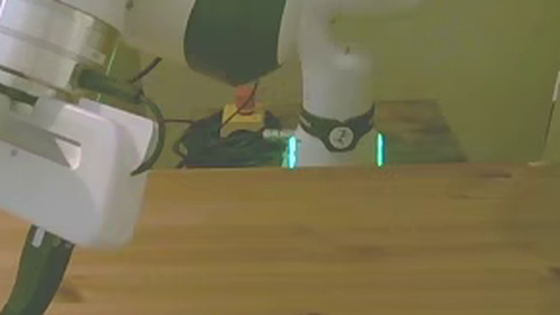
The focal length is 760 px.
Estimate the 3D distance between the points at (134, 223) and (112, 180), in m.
0.035
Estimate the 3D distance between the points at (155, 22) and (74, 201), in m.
0.152
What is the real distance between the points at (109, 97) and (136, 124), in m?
0.026
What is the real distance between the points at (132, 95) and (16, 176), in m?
0.085
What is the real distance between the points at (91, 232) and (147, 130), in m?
0.065
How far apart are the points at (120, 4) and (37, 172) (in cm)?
11.3
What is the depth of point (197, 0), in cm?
49.0
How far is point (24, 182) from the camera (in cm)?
44.1
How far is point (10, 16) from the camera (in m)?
0.425
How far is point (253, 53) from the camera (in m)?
0.501
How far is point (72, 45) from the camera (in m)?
0.433
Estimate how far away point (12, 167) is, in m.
0.446
